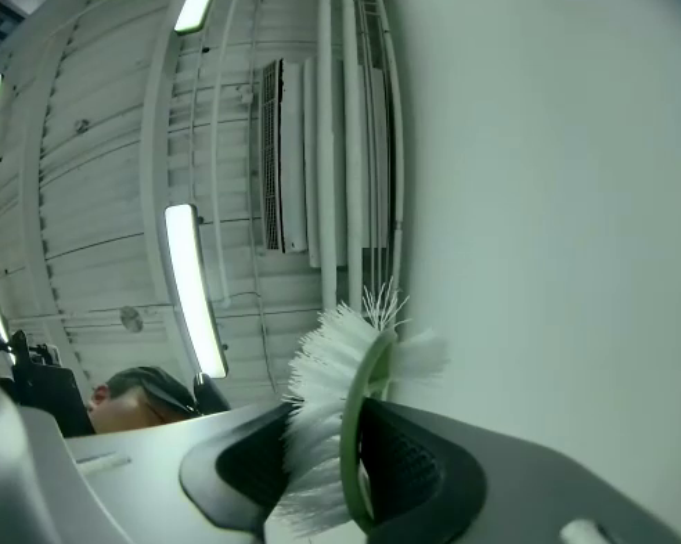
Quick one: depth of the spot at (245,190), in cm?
It's roughly 137.0 cm from the lens.
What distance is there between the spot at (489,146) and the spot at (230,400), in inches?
About 100.7 in, straight-line.
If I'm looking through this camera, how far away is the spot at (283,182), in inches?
Its depth is about 46.9 in.
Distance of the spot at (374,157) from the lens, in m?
Looks like 1.239 m.
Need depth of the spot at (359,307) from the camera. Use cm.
The depth is 130.3 cm.
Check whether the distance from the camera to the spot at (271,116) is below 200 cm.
yes
